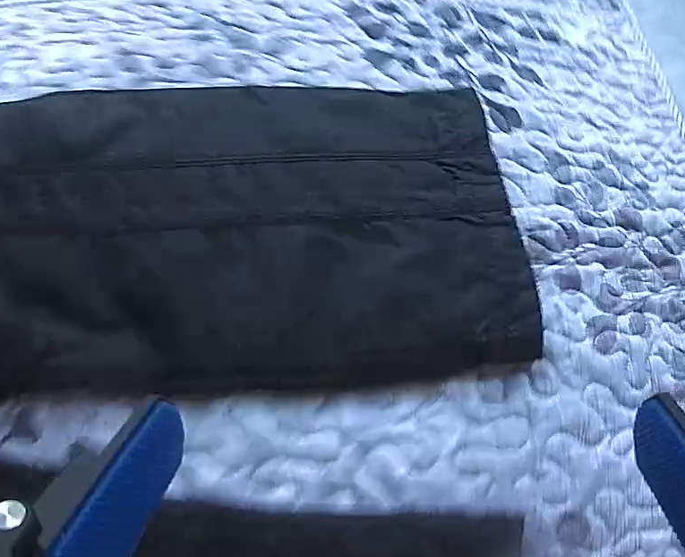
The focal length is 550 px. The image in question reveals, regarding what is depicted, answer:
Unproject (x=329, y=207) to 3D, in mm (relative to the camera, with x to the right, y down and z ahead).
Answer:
(-8, -41, 319)

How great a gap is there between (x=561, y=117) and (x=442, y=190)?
13.9 cm

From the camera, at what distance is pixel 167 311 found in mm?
287

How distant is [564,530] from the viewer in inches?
10.54

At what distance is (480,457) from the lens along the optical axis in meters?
0.279

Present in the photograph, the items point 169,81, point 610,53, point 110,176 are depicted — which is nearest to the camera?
point 110,176

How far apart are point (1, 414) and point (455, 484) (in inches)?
10.00

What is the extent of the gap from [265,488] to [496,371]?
0.142 m

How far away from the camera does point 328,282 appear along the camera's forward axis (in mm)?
300

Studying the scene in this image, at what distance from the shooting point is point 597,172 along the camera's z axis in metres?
0.366

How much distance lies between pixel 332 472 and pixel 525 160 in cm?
24.6

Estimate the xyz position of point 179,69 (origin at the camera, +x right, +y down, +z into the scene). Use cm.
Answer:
(-12.4, -15.2, 37.5)

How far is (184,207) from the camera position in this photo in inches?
12.23

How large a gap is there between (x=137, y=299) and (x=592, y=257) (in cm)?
28.3

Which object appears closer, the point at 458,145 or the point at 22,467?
the point at 22,467

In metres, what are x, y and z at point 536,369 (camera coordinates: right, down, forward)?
(0.112, 0.054, 0.303)

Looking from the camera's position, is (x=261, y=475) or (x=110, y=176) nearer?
(x=261, y=475)

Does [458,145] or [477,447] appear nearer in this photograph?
[477,447]

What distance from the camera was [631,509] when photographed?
0.272 metres

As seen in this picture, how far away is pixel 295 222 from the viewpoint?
313 mm

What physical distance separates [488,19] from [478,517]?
1.286ft

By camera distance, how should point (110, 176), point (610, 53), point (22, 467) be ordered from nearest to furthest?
point (22, 467) → point (110, 176) → point (610, 53)

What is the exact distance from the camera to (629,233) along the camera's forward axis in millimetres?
346
